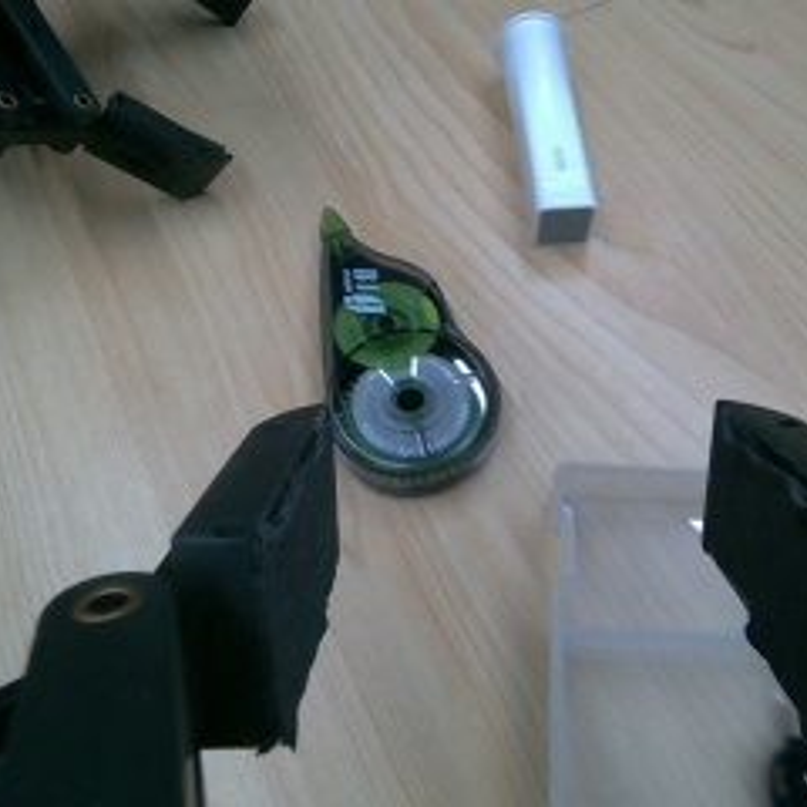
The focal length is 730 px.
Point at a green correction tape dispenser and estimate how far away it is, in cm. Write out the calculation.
Location: (411, 385)
Edge pixels: (324, 355), (471, 343)
Apparent size = √((471 − 324)² + (355 − 343)²) = 147 px
True size ≈ 4.3 cm
Depth = focal length × true size ÷ apparent size = 730 × 4.3 ÷ 147 = 21.4 cm
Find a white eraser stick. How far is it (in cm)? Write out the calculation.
Location: (529, 42)
Edge pixels: (518, 132), (578, 121)
Apparent size = √((578 − 518)² + (132 − 121)²) = 61 px
True size ≈ 2.0 cm
Depth = focal length × true size ÷ apparent size = 730 × 2.0 ÷ 61 = 23.9 cm
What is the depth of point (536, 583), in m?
0.19
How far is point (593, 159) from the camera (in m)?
0.27
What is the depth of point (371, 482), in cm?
20.6
